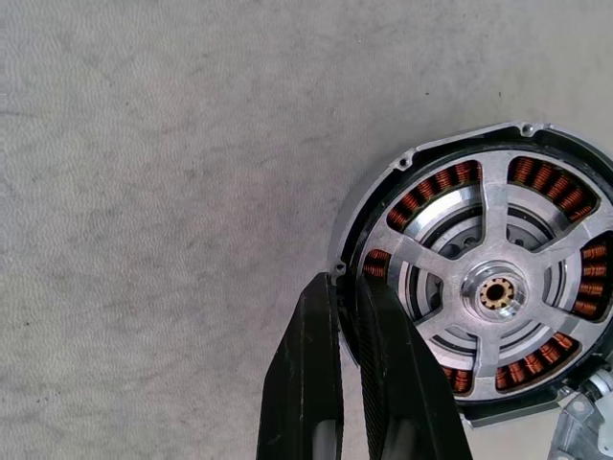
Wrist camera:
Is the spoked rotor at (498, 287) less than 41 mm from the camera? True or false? False.
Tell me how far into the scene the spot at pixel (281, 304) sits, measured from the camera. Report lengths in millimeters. 130
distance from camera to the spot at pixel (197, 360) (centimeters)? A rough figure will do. 12
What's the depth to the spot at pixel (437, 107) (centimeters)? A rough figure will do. 14
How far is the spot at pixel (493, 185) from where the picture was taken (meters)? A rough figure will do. 0.09
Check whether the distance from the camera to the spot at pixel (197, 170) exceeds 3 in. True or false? True.
